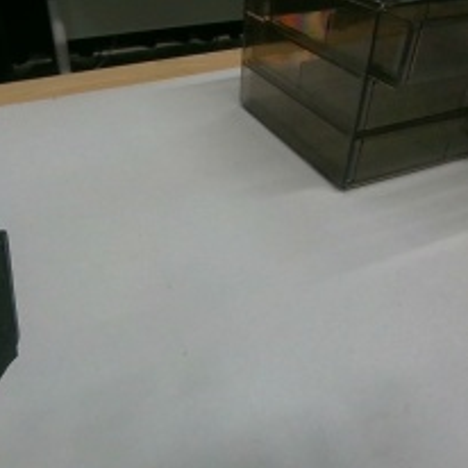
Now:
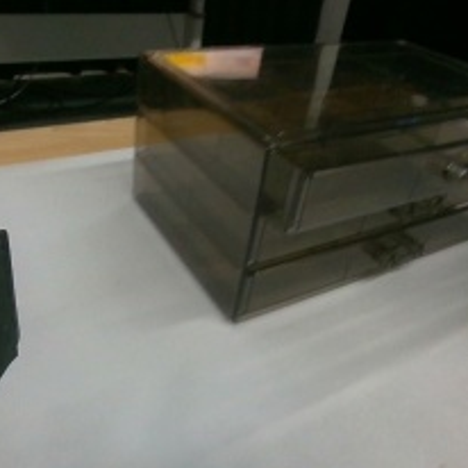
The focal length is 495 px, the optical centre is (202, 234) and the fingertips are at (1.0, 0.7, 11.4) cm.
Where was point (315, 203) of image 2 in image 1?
[423, 56]
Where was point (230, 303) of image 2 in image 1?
[340, 172]
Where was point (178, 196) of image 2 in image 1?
[285, 88]
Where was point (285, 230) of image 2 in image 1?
[395, 83]
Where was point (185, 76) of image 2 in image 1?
out of view
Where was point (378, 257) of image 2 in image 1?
out of view
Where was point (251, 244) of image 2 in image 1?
[360, 109]
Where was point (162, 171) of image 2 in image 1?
[268, 70]
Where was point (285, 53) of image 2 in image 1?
out of view
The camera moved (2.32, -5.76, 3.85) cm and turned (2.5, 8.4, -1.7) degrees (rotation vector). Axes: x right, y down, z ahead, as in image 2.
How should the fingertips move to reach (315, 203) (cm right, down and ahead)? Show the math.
Same point in image 1: (423, 56)
Lens distortion: small
Corrected for the turn = (423, 56) rotated by (-2.5, -8.4, 1.7) degrees = (343, 94)
Parallax in y = 94 − 203 = -109 px
Pixels from centre = 94 − 234 = -140 px
Depth = (focal length × move down − pixels from centre × move ahead) / parallax = (495 × (-5.76) − (-140) × 3.85) / (-109) = (-2851.2 − (-539)) / (-109) = -2312.2 / (-109) = 21.2 cm
Right of the camera = (x − centre x) × depth / focal length = (315 − 202) × 21.2 / 495 = 4.8 cm
Down from the camera = (y − centre y) × depth / focal length = (203 − 234) × 21.2 / 495 = -1.3 cm
Offset = (right, down, depth) − fingertips = (4.8, -1.3, 21.2) − (1.0, 0.7, 11.4) = (3.8, -2.0, 9.8) cm
Would closing now pinch that exact spot? no
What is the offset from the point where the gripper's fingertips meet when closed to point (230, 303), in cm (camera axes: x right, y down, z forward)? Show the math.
Same point in image 1: (340, 172)
Lens distortion: small
Corrected for the turn = (340, 172) rotated by (-2.5, -8.4, 1.7) degrees = (265, 198)
Parallax in y = 198 − 303 = -105 px
Pixels from centre = 198 − 234 = -36 px
Depth = (focal length × move down − pixels from centre × move ahead) / parallax = (495 × (-5.76) − (-36) × 3.85) / (-105) = (-2851.2 − (-138.6)) / (-105) = -2712.6 / (-105) = 25.8 cm
Right of the camera = (x − centre x) × depth / focal length = (230 − 202) × 25.8 / 495 = 1.5 cm
Down from the camera = (y − centre y) × depth / focal length = (303 − 234) × 25.8 / 495 = 3.6 cm
Offset = (right, down, depth) − fingertips = (1.5, 3.6, 25.8) − (1.0, 0.7, 11.4) = (0.5, 2.9, 14.4) cm
Would closing now pinch that exact spot? no
